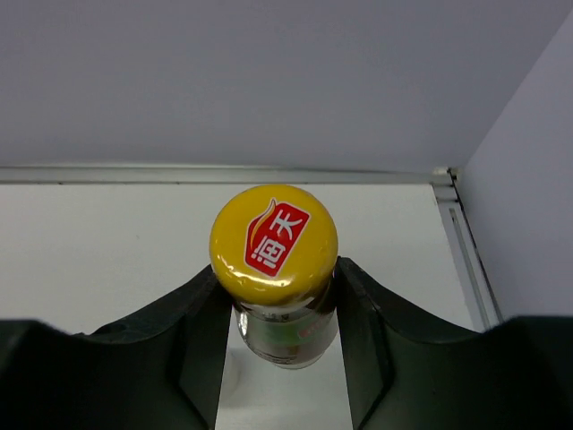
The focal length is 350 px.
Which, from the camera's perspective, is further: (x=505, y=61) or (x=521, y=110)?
(x=521, y=110)

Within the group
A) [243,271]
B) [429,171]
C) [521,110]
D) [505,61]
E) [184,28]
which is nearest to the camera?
[243,271]

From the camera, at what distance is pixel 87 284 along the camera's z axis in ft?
1.48

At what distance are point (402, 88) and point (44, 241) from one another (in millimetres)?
519

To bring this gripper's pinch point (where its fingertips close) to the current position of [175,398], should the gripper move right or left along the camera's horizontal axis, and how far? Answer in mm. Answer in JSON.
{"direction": "left", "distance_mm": 22}

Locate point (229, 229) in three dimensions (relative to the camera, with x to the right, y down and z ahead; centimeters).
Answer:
(-1.4, 0.4, 9.2)

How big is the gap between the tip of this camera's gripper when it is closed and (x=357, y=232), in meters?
0.37

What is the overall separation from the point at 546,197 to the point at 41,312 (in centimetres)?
61.2

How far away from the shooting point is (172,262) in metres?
0.47

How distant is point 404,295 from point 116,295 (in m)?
0.37

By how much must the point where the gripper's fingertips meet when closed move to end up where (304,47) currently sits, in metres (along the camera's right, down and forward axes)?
(0.024, -0.203, 0.235)

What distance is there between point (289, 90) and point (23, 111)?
1.192ft

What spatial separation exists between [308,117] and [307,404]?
0.35m

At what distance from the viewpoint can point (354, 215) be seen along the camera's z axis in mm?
518

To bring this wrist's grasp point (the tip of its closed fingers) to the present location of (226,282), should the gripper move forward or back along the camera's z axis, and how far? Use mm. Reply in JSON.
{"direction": "back", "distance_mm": 59}

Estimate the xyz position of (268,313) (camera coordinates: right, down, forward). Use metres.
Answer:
(-0.004, 0.029, 0.102)

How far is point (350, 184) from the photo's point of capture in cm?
55.7

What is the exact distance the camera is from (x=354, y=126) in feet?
1.60

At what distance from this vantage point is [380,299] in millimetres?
93

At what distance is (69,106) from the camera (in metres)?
0.47

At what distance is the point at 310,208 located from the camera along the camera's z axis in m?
0.09

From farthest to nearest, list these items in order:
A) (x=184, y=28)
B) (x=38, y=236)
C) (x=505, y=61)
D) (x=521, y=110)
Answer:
(x=38, y=236) > (x=521, y=110) > (x=505, y=61) > (x=184, y=28)

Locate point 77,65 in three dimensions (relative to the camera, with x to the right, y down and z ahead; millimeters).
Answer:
(-242, -174, 410)

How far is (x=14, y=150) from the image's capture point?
0.54m

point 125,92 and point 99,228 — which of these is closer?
point 125,92

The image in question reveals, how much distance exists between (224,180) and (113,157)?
0.18 metres

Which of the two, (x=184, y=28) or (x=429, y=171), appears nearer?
(x=184, y=28)
